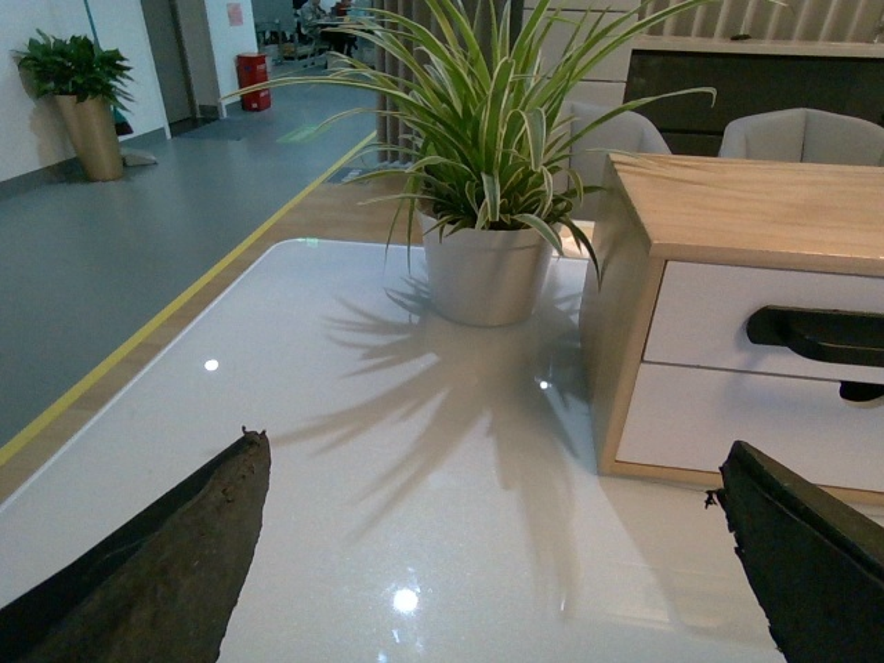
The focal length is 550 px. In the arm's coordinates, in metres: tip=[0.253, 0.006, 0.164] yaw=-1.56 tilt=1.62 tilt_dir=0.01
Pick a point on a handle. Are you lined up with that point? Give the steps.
Handle: pixel (833, 337)
Where the gripper would land if lowered vertically: below the picture
Gap right in the picture ≈ 0.241 m
Gap up in the picture ≈ 0.223 m
Picture right, in the arm's axes = (cos(yaw), sin(yaw)) = (cos(-1.56), sin(-1.56)) = (0.011, -1.000)
Picture up, in the arm's axes = (-sin(yaw), cos(yaw)) = (1.000, 0.011)
Move = gap right × picture right + gap up × picture up = 0.241 × (0.011, -1.000) + 0.223 × (1.000, 0.011) = (0.226, -0.239) m
New position = tip + move = (0.253, 0.006) + (0.226, -0.239) = (0.479, -0.233) m
Length of the move = √(0.226² + (-0.239)²) = 0.329 m
Lined up (within 0.02 m)? 0.329 ≥ 0.02, so no
